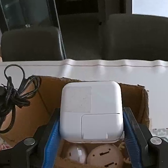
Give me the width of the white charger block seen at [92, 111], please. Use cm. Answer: 4.2 centimetres
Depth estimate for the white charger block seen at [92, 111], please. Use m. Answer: 0.101 metres
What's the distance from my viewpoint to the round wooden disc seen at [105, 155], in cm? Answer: 26.4 centimetres
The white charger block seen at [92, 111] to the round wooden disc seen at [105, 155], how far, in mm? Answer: 212 millimetres
